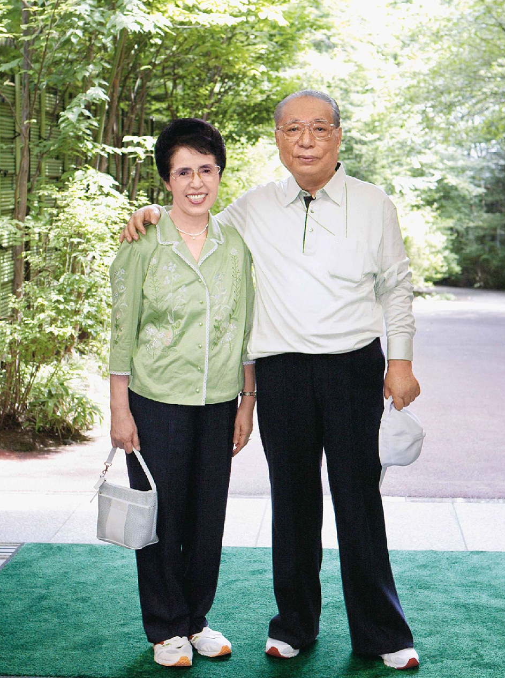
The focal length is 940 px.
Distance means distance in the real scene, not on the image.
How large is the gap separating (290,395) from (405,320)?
391 mm

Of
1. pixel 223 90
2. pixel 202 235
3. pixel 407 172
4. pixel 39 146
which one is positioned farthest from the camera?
pixel 407 172

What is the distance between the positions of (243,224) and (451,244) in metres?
19.3

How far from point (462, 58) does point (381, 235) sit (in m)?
13.3

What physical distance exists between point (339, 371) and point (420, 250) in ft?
49.2

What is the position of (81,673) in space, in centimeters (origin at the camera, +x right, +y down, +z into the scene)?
(-50, 98, 276)

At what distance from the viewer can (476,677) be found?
271 cm

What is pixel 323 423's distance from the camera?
2681 millimetres

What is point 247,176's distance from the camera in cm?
1356

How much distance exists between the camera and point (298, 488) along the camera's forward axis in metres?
2.74

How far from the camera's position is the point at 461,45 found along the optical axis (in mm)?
14790

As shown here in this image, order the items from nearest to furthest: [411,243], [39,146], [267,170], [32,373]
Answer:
[32,373], [39,146], [267,170], [411,243]

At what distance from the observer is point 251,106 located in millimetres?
11630

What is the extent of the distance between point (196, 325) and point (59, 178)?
22.0 ft

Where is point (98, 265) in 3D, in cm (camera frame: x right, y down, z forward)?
(-96, -46, 585)

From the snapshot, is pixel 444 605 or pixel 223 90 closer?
pixel 444 605

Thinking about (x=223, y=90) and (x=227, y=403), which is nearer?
(x=227, y=403)

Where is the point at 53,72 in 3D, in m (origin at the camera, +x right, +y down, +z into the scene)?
(-1.50, -2.02, 7.09)

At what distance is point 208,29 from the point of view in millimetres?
8947

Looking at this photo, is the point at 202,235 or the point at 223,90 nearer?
the point at 202,235

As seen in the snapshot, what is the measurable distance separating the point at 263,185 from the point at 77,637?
1542 millimetres

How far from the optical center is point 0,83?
23.7 feet

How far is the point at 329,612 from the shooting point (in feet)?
10.5
